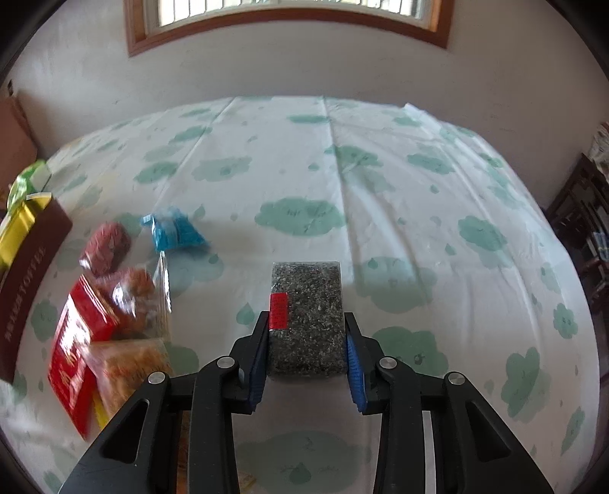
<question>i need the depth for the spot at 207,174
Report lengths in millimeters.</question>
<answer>223 mm</answer>
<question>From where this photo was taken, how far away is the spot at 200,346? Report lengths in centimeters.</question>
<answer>12.6 cm</answer>
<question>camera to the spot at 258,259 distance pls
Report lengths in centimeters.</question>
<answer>16.4 cm</answer>
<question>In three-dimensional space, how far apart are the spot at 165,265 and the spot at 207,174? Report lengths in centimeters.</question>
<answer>11.6 cm</answer>
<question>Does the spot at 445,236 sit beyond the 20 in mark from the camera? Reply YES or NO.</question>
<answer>NO</answer>
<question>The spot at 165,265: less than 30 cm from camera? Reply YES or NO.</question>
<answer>YES</answer>
